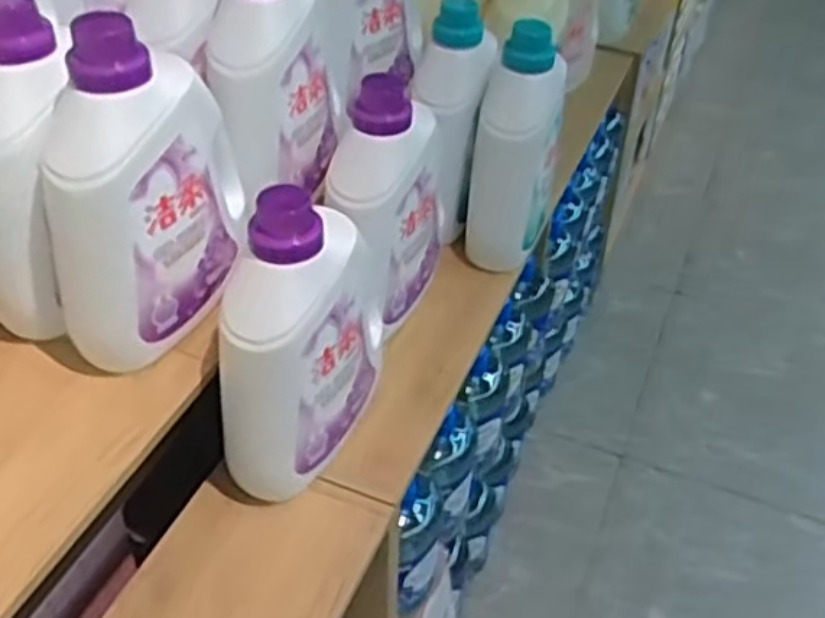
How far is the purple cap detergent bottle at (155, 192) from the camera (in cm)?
82.6
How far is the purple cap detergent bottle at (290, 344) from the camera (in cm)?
86.4
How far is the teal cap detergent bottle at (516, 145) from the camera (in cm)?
120.4
